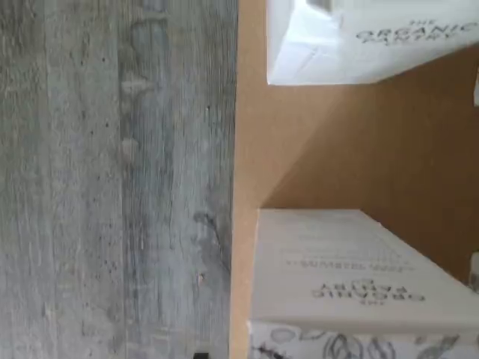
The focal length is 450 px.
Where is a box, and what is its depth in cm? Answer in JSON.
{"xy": [343, 289], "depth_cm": 12.7}
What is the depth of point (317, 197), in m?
0.286
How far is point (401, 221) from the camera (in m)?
0.285
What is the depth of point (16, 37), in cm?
34.2
